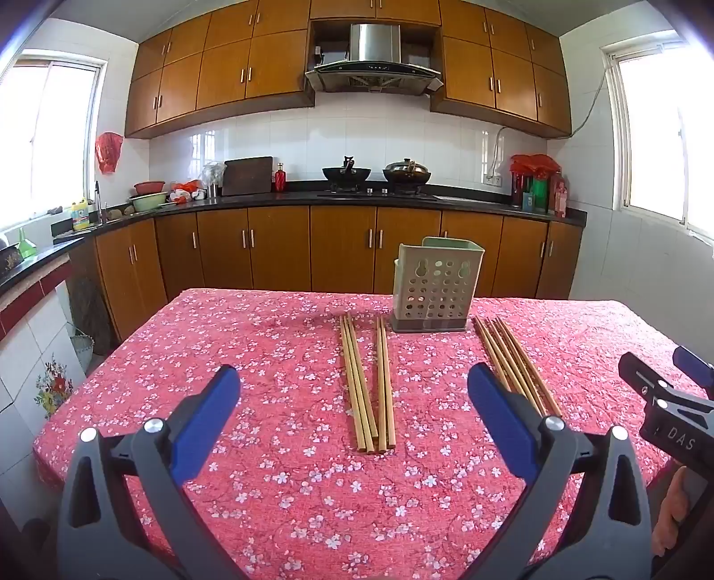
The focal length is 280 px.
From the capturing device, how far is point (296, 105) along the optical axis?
66.84 inches

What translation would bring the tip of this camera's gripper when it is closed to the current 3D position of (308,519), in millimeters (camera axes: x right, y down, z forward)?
(-37, 148, 30)

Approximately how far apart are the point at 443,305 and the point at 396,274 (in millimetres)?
94

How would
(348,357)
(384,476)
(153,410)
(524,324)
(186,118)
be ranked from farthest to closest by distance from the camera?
(186,118), (524,324), (348,357), (153,410), (384,476)

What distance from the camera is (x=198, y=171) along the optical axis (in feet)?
6.43

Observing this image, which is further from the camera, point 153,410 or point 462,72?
point 462,72

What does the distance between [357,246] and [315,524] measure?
1.52m

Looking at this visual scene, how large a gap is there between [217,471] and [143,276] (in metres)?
1.85

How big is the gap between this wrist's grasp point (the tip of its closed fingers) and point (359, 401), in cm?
18.3

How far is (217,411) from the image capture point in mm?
86

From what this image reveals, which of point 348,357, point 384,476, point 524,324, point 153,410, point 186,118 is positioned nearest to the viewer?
point 384,476

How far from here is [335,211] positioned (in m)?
1.53

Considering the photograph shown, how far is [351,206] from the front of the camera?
4.993 feet

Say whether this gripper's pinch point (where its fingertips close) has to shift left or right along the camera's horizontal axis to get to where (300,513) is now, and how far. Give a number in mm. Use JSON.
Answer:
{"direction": "left", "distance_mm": 44}

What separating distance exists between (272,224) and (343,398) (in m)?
1.44

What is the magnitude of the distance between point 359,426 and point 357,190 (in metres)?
1.70

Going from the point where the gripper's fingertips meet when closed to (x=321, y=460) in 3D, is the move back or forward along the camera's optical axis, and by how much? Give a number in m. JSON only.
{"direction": "forward", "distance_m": 0.088}

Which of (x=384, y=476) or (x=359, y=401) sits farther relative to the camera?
(x=359, y=401)

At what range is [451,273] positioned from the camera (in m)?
0.41

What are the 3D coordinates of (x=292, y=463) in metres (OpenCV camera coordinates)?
(-0.058, 0.159, 0.212)

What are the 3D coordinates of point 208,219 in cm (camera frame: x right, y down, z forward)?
(-94.2, -46.0, 154.1)

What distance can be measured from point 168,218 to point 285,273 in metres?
0.95

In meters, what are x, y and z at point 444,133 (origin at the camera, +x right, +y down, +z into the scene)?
(0.709, -1.252, 1.838)

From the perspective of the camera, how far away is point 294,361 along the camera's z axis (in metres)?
0.36

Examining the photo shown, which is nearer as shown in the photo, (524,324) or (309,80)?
(524,324)

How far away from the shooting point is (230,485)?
0.18 meters

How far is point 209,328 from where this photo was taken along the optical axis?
0.42 m
